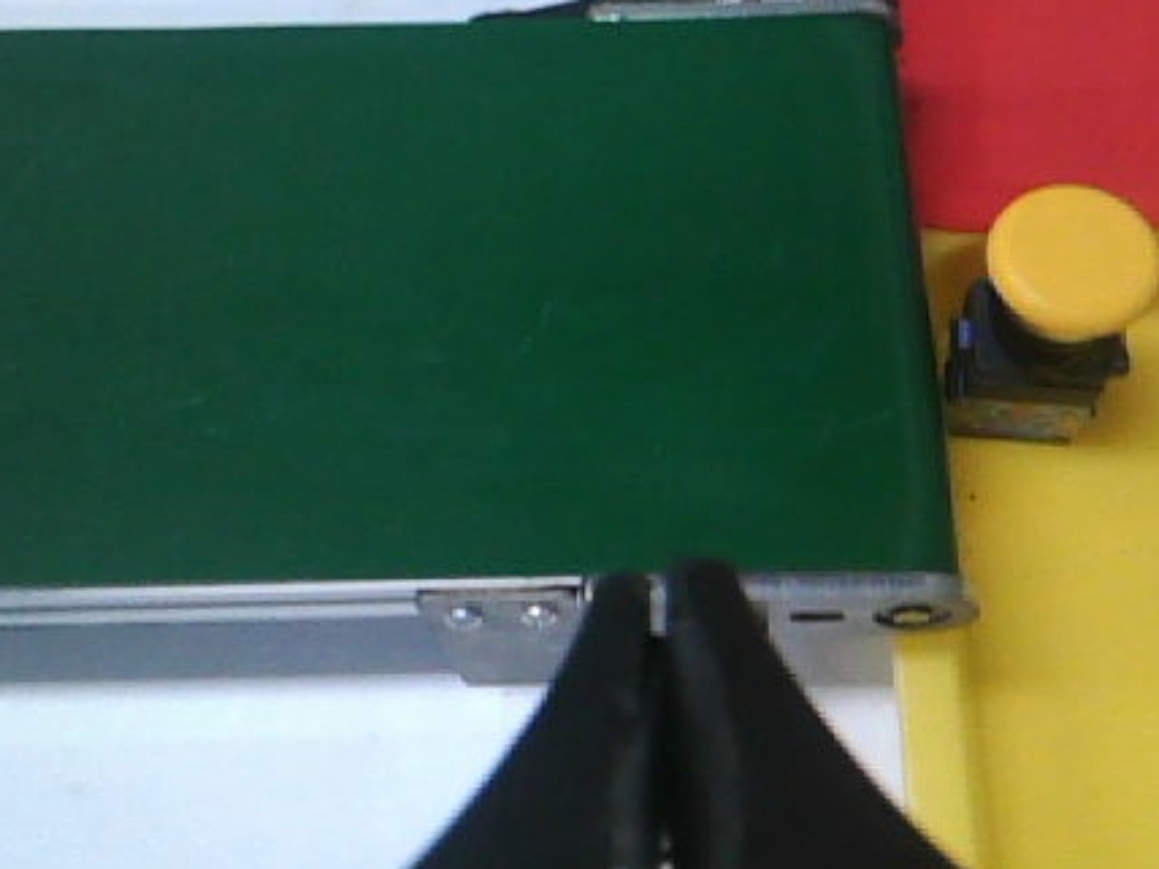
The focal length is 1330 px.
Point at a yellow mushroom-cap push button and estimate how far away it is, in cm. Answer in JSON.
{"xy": [1073, 258], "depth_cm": 29.3}
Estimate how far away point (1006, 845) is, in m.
0.306
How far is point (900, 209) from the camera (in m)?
0.312
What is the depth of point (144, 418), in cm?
28.9
